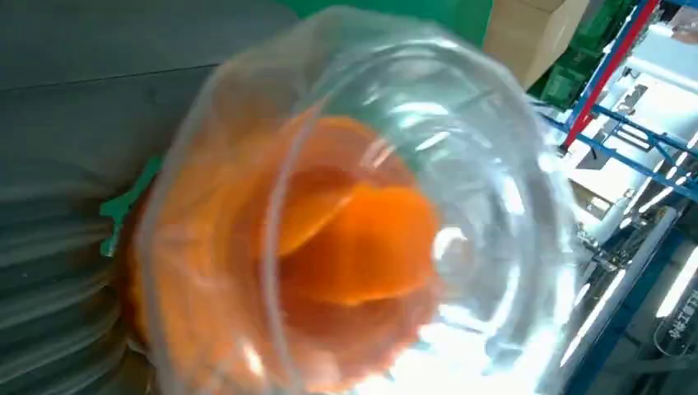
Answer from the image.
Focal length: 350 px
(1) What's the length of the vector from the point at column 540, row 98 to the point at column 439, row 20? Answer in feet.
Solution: 8.3 feet.
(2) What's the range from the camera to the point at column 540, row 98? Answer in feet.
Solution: 8.8 feet.
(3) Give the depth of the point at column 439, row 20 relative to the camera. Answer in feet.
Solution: 1.8 feet.
